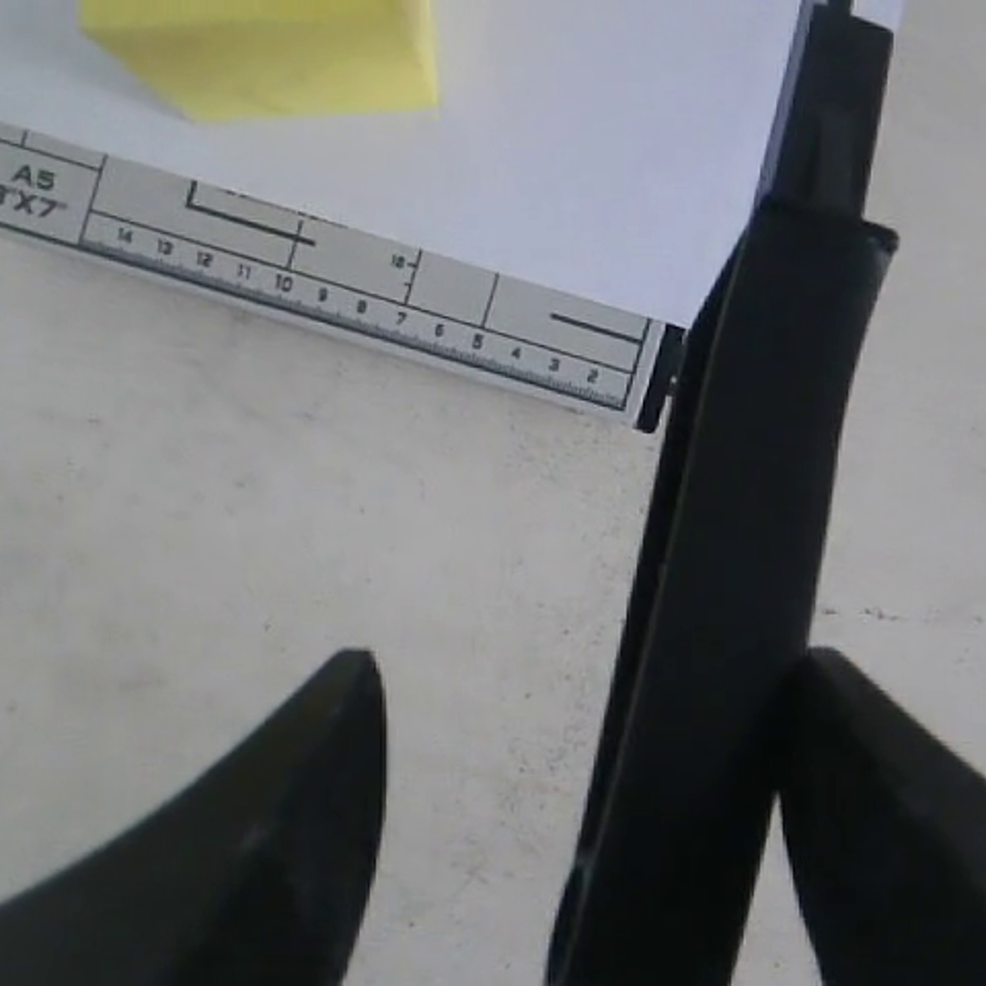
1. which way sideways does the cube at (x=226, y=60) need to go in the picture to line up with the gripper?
Right.
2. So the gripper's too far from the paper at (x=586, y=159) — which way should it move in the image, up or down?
Up.
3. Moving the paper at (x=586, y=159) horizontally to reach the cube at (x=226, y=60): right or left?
Left.
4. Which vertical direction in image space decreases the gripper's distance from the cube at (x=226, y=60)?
Up.
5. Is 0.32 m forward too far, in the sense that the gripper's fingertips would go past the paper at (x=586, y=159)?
Yes.
